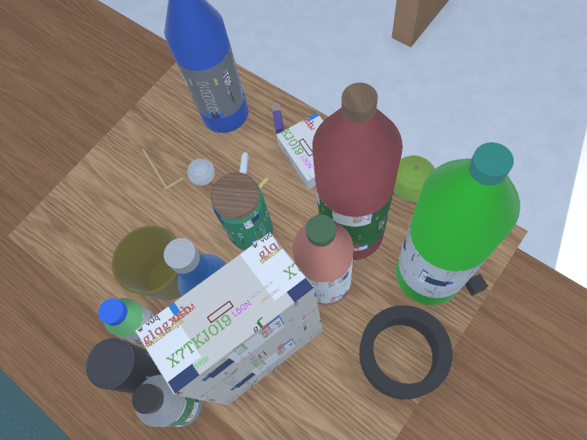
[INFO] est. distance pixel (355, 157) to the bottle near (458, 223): 10.7 cm
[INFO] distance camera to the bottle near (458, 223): 43.8 cm
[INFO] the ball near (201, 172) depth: 72.6 cm
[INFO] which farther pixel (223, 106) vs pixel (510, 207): pixel (223, 106)
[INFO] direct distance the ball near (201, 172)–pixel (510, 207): 43.5 cm
